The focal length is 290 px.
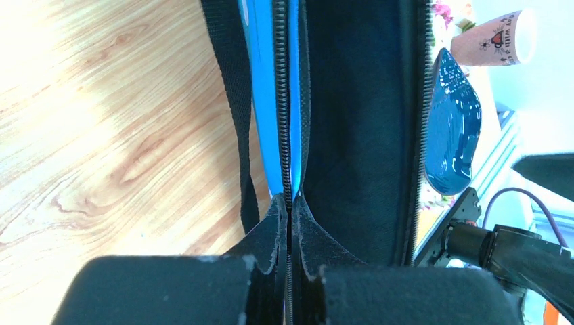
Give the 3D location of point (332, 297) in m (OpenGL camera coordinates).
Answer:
(0.004, -0.014, -0.032)

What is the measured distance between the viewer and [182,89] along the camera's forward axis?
0.822 feet

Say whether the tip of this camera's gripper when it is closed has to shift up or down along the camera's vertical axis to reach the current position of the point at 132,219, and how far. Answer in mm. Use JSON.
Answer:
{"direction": "down", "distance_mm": 27}

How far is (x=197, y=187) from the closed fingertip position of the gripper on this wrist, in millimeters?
147

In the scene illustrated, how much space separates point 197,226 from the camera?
10.74 inches

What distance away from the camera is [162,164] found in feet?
0.82

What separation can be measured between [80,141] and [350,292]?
0.25 metres

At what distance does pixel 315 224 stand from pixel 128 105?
19.9 cm

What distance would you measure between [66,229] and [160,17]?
0.591ft

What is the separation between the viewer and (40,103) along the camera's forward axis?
20.2cm

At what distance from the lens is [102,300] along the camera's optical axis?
1.21 inches

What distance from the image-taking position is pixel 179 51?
24.5cm

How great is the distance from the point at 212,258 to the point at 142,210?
244 mm

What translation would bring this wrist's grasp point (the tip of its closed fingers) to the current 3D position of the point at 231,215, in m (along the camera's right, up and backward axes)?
(-0.059, -0.032, -0.141)

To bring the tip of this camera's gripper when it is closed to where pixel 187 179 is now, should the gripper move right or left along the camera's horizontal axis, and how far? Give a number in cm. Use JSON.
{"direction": "left", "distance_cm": 9.3}

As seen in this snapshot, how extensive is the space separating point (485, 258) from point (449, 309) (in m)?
0.49

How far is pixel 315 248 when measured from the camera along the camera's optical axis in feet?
0.27

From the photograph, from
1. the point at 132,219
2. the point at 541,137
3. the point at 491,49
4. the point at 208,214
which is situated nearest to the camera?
the point at 132,219

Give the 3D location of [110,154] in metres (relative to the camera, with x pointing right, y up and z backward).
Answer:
(-0.143, 0.008, -0.228)

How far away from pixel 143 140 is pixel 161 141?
0.01 meters

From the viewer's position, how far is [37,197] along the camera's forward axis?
207 mm

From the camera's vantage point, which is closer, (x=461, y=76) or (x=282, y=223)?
(x=282, y=223)

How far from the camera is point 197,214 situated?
271 millimetres

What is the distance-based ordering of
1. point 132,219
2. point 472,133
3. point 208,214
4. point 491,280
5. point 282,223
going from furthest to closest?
point 472,133 > point 208,214 > point 132,219 > point 282,223 > point 491,280

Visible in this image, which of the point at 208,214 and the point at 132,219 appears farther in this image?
the point at 208,214

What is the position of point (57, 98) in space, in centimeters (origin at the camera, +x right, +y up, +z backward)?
(-16.7, 4.8, -20.6)

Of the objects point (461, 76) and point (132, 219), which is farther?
point (461, 76)
